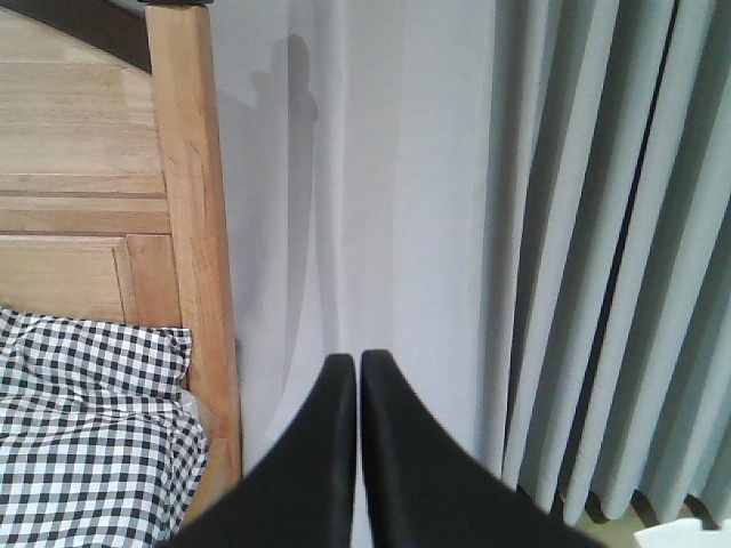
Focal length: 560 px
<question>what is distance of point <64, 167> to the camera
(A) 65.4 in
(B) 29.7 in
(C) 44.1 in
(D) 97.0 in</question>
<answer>(B) 29.7 in</answer>
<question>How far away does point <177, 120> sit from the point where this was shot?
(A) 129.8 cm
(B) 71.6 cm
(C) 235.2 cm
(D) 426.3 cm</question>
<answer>(B) 71.6 cm</answer>
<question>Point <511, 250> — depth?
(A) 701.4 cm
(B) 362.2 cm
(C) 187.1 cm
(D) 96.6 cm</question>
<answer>(D) 96.6 cm</answer>
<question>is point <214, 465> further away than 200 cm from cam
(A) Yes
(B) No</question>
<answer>(B) No</answer>
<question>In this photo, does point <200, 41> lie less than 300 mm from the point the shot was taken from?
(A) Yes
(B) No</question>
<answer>(B) No</answer>
